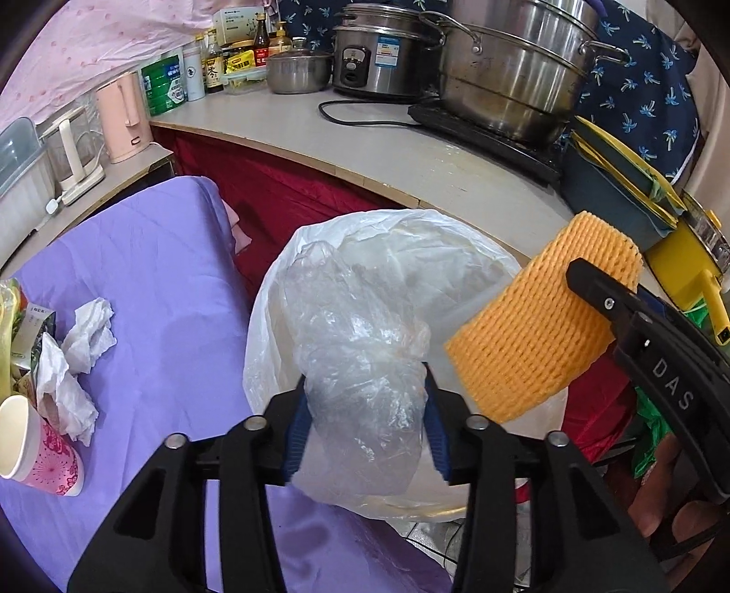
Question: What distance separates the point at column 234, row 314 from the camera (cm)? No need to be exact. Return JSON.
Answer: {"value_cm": 23}

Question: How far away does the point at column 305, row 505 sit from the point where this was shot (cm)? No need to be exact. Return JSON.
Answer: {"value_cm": 15}

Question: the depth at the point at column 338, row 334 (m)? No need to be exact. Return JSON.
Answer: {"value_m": 0.11}

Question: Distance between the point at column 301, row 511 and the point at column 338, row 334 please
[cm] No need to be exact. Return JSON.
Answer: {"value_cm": 14}

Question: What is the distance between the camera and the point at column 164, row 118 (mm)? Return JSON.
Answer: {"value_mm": 516}

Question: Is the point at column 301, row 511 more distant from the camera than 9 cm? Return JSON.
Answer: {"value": true}

